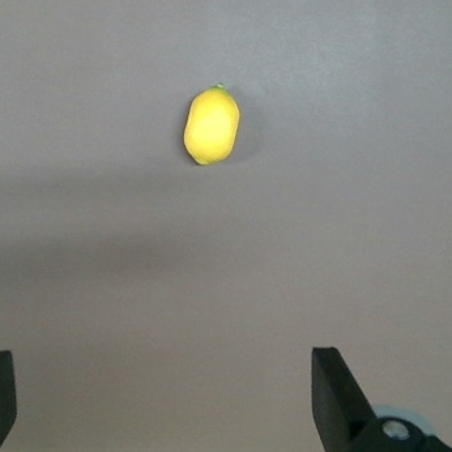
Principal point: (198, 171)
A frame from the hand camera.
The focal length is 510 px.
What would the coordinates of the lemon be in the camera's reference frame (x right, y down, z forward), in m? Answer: (0.014, -0.044, 0.556)
